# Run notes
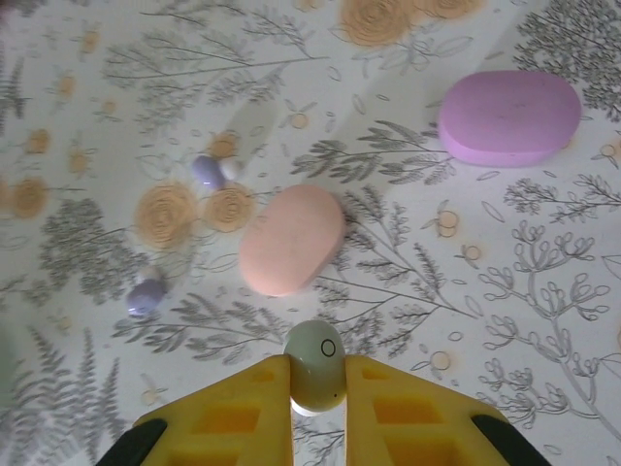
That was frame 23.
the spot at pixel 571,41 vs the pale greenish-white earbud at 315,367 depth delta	10.6 cm
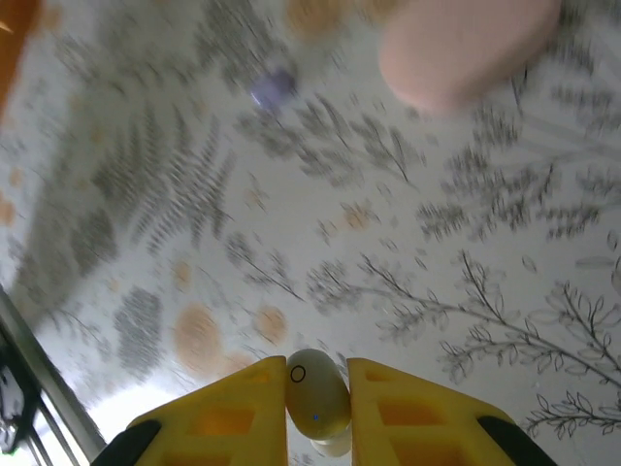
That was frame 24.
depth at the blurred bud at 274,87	18.2 cm
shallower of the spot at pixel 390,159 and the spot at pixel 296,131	the spot at pixel 390,159
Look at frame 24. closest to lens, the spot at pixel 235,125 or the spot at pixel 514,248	the spot at pixel 514,248
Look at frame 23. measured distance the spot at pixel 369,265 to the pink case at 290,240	4.5 cm
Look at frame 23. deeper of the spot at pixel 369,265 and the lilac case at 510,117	the spot at pixel 369,265
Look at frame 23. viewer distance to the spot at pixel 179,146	23.4 cm
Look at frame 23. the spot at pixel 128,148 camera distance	24.2 cm
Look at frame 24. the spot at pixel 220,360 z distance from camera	20.8 cm
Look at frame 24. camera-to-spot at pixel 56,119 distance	34.5 cm
